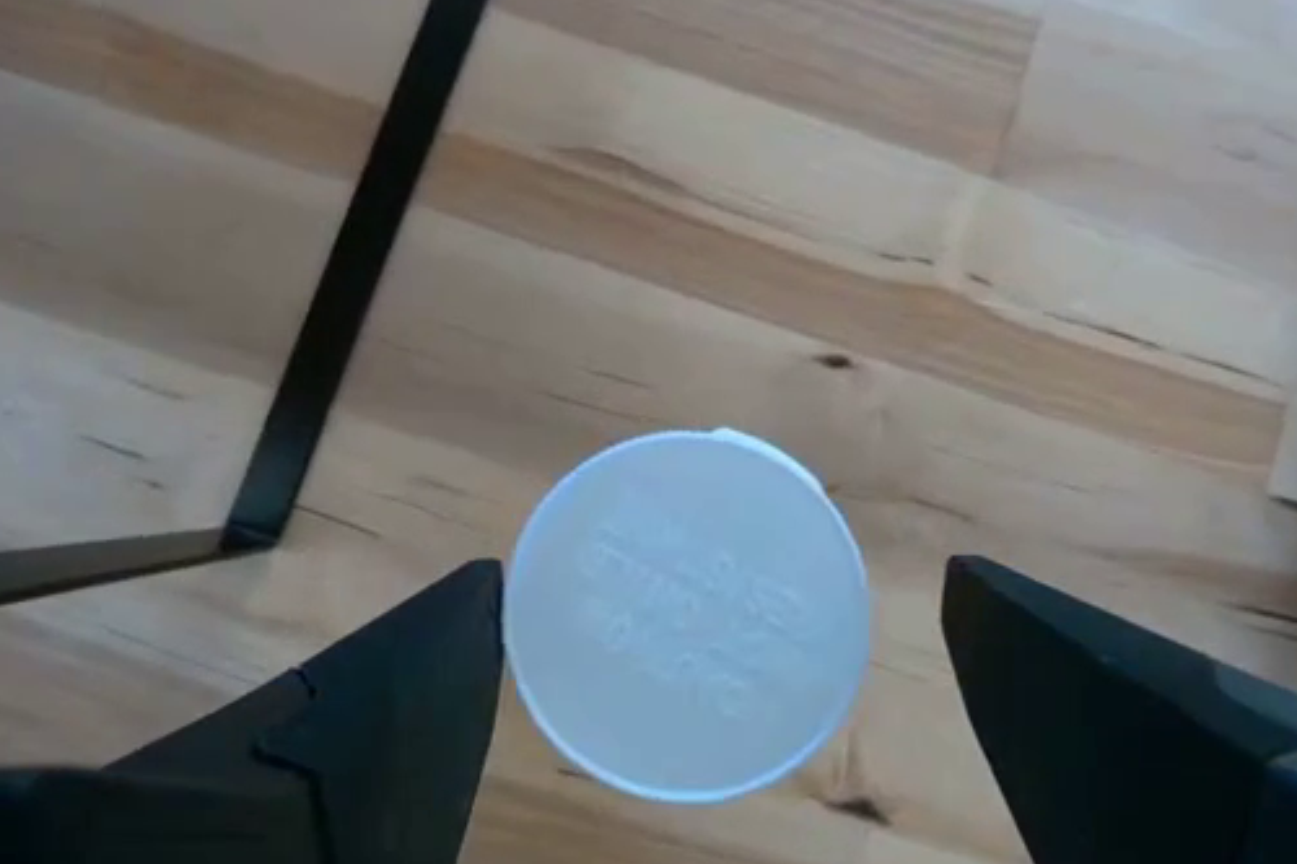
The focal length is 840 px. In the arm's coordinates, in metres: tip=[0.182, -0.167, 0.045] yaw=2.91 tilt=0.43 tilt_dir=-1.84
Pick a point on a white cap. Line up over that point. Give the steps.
White cap: at (688, 616)
Going straight down, the gripper lands at: (737, 593)
Gap right in the picture ≈ -0.007 m
Gap up in the picture ≈ -0.002 m
Picture right, in the arm's axes = (cos(yaw), sin(yaw)) = (cos(2.91), sin(2.91)) = (-0.973, 0.230)
Picture up, in the arm's axes = (-sin(yaw), cos(yaw)) = (-0.230, -0.973)
Move = gap right · picture right + gap up · picture up = -0.007 · (-0.973, 0.230) + (-0.002) · (-0.230, -0.973) = (0.007, 0.000) m
Goal = tip + move = (0.182, -0.167) + (0.007, 0.000) = (0.189, -0.167) m
Length of the move = √(0.007² + 0.000²) = 0.007 m
Lined up before moving (within 0.02 m)? 0.007 < 0.02, so yes
